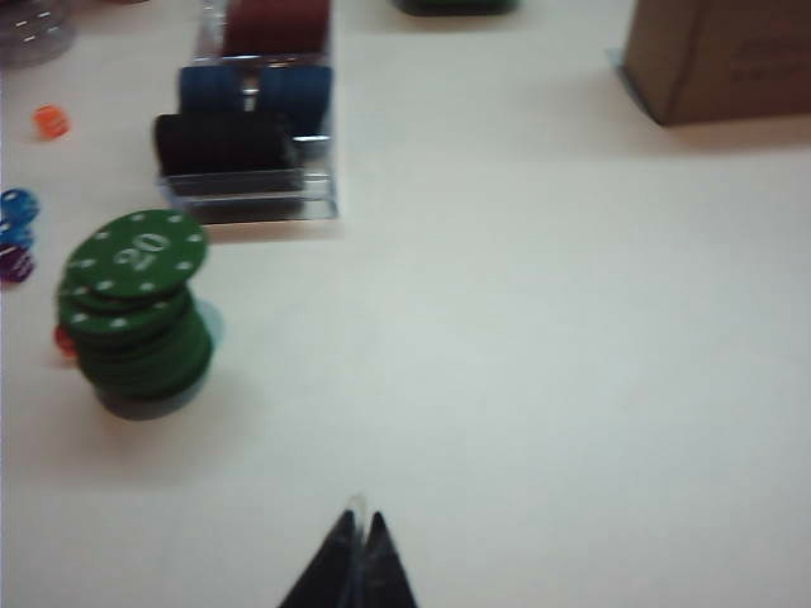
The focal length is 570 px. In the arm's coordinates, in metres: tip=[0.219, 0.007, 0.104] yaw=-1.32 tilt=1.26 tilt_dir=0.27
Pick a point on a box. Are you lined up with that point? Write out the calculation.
Box: pixel (717, 58)
Going straight down, the gripper lands: below the picture
Error right in the picture ≈ 0.151 m
Error up in the picture ≈ 0.246 m
Picture right, in the arm's axes = (cos(yaw), sin(yaw)) = (cos(-1.32), sin(-1.32)) = (0.248, -0.969)
Picture up, in the arm's axes = (-sin(yaw), cos(yaw)) = (0.969, 0.248)
Move = error right * picture right + error up * picture up = 0.151 * (0.248, -0.969) + 0.246 * (0.969, 0.248) = (0.276, -0.085) m
New position = tip + move = (0.219, 0.007) + (0.276, -0.085) = (0.495, -0.078) m
Distance to move = sqrt(0.276^2 + (-0.085)^2) = 0.289 m
Lined up (within 0.02 m)? 0.289 >= 0.02, so no
